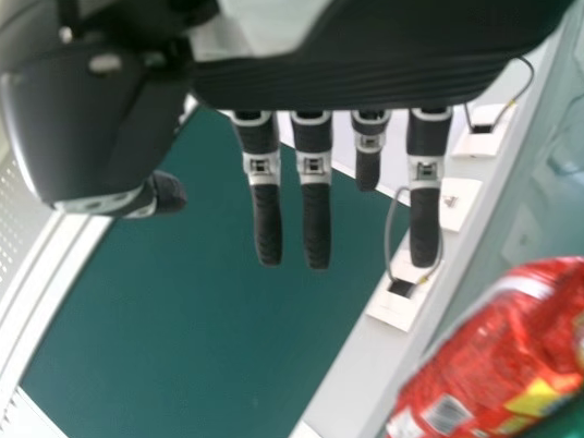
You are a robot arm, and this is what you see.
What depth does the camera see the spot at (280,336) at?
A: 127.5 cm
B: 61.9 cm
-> B
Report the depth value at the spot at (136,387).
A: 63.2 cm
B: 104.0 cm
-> A
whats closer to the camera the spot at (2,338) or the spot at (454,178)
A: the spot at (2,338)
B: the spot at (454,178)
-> B
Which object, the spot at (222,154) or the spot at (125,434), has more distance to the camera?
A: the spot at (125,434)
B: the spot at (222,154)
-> B
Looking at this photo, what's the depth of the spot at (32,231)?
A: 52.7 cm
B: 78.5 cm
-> B
